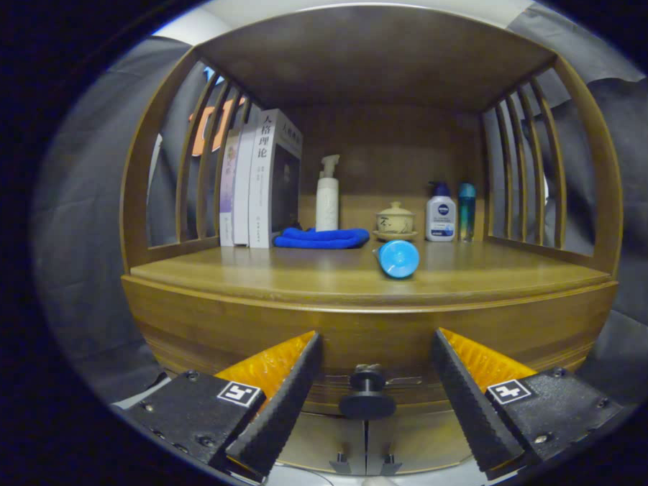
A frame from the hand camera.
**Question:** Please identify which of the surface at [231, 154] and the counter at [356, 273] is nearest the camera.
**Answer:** The counter at [356, 273] is closest.

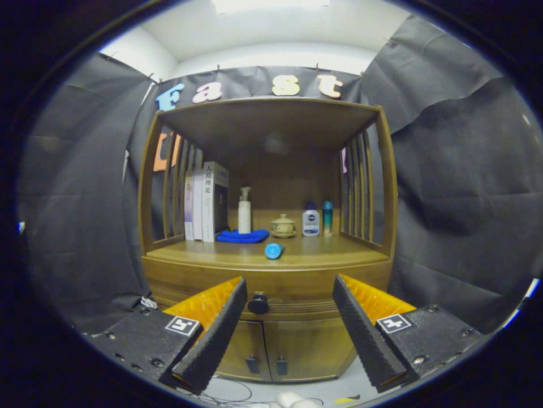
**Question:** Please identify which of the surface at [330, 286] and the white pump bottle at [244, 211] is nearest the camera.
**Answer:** The surface at [330, 286] is closest.

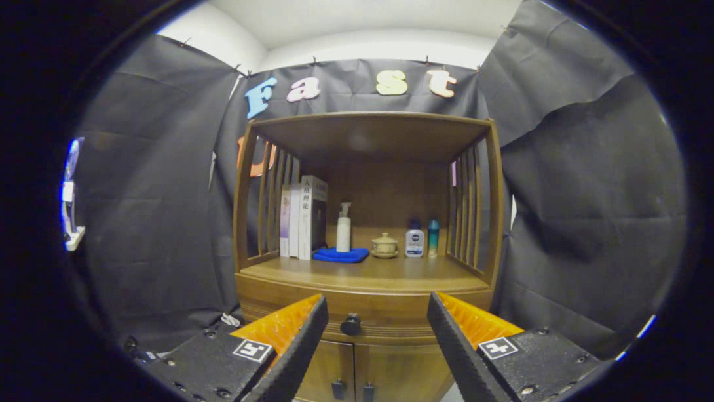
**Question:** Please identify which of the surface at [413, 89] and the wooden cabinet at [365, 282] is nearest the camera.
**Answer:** The wooden cabinet at [365, 282] is closest.

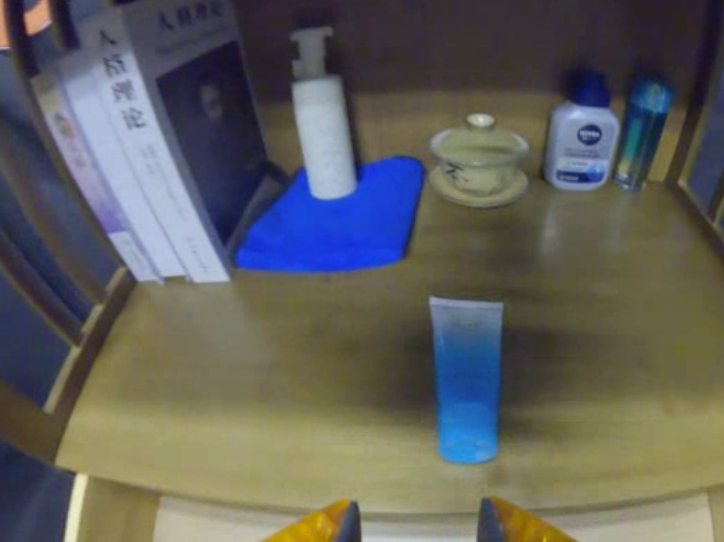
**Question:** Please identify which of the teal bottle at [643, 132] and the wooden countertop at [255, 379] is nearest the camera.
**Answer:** The wooden countertop is closest.

